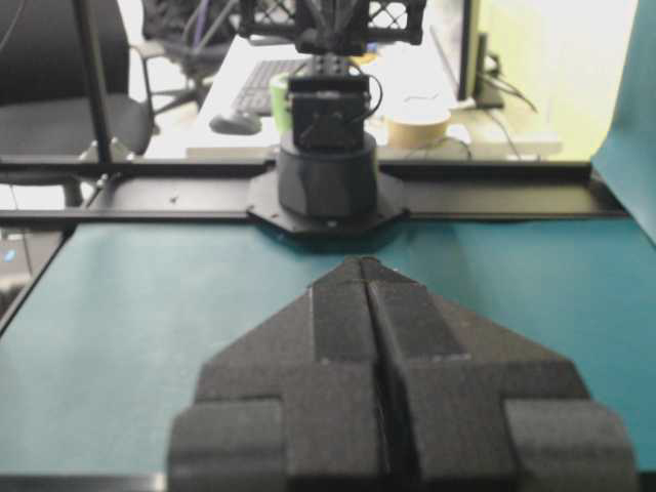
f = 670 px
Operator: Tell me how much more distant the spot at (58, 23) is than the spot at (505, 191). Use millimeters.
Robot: 1044 mm
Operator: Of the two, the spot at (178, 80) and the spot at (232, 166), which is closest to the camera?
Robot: the spot at (232, 166)
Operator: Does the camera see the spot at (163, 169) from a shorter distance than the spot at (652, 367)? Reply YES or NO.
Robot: NO
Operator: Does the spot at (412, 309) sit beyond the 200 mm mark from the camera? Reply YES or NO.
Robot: NO
